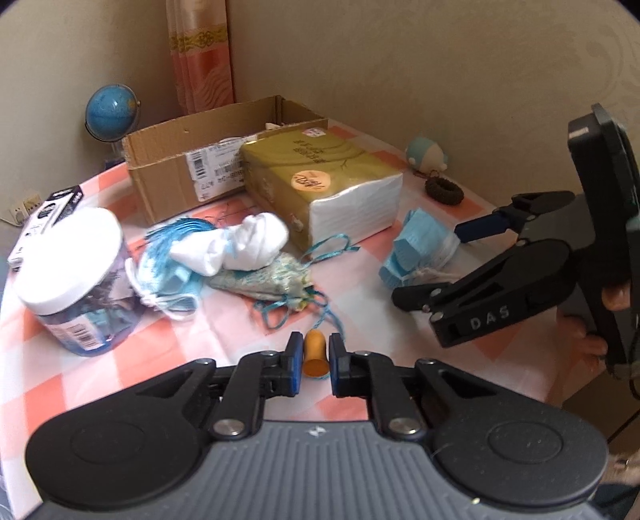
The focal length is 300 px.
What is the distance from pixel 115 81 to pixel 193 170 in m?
1.04

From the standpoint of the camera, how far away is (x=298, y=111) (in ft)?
1.16

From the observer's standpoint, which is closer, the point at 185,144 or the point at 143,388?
the point at 143,388

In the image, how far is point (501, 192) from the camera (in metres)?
0.30

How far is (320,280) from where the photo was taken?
0.753 feet

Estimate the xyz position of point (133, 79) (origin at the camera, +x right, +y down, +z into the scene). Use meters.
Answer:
(-0.715, -0.738, 0.820)

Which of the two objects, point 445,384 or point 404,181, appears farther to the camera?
point 404,181

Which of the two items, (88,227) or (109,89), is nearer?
(88,227)

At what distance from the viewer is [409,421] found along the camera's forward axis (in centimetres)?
6.1

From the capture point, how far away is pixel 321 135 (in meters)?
0.28

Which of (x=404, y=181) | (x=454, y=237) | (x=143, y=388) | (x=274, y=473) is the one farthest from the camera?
(x=404, y=181)

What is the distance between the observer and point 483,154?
305 mm

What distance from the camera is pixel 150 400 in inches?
2.50

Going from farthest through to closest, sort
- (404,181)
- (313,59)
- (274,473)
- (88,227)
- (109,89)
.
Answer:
1. (109,89)
2. (313,59)
3. (404,181)
4. (88,227)
5. (274,473)

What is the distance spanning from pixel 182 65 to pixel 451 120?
2.499ft

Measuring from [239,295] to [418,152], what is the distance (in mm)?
270

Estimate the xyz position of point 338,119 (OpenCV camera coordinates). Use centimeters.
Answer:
(3.9, -26.9, 48.9)

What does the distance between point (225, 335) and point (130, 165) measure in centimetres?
18.5

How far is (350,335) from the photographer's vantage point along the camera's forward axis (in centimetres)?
19.5

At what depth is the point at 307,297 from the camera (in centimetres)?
20.3

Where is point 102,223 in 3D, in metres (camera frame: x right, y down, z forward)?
(-0.157, -0.033, 0.175)

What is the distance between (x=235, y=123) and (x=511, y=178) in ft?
1.21

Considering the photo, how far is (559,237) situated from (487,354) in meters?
0.09
